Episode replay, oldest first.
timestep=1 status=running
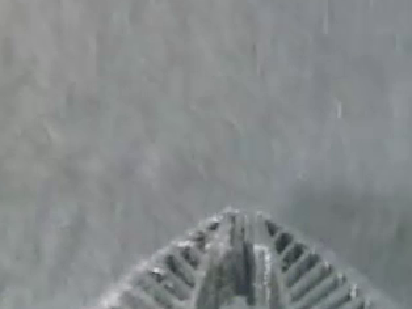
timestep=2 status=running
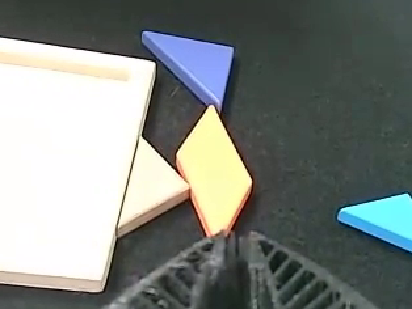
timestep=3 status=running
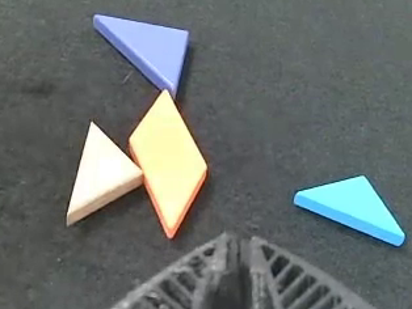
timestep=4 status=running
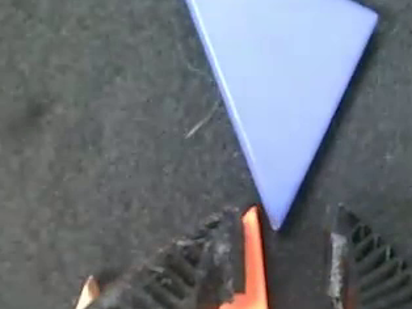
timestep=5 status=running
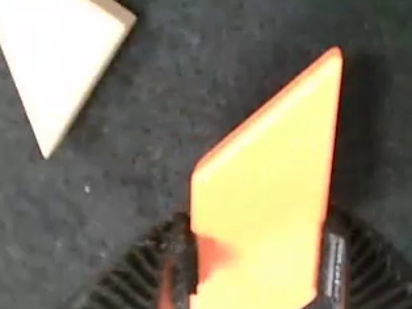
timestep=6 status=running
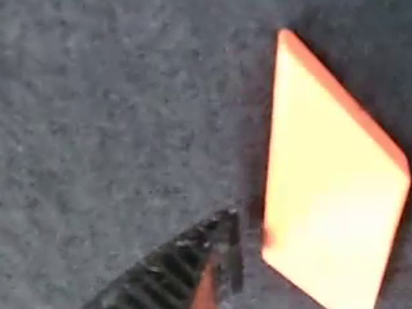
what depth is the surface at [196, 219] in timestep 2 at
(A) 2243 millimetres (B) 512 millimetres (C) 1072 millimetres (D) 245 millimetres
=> (D)
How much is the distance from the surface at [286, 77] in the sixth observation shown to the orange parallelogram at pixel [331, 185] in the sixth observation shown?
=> 25 millimetres
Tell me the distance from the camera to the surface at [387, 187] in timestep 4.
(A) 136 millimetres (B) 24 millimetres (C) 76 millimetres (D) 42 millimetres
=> (A)
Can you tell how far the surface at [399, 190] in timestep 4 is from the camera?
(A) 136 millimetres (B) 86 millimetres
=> (A)
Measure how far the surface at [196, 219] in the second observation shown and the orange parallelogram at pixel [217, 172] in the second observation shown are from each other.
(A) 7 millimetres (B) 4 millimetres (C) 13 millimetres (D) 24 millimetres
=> (D)
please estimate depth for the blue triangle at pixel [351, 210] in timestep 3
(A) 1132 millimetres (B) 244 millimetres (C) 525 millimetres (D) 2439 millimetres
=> (B)
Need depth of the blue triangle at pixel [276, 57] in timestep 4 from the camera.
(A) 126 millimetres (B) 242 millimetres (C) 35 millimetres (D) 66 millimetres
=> (A)
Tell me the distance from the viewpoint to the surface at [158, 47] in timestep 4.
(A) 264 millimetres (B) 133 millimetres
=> (B)
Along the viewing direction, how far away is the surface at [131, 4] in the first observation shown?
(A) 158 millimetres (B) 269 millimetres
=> (A)
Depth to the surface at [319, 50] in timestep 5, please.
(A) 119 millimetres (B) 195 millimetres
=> (A)
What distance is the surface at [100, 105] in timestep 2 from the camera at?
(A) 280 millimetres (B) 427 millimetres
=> (A)
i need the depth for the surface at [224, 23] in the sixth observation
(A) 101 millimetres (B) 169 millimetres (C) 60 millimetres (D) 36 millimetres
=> (A)
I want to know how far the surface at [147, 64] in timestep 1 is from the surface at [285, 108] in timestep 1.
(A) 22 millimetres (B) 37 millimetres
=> (B)
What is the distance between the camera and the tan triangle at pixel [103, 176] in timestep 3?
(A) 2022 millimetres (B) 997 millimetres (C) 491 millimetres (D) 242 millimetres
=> (D)
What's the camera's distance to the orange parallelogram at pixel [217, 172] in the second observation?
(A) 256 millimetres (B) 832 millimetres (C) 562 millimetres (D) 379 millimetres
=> (A)
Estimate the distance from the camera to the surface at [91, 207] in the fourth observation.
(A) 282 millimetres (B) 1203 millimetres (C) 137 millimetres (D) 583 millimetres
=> (C)
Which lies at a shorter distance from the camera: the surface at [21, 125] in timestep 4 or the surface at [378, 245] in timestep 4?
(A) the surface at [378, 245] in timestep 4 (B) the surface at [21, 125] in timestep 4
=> (A)
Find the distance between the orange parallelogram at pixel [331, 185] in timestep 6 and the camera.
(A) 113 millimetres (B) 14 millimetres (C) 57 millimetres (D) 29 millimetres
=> (A)
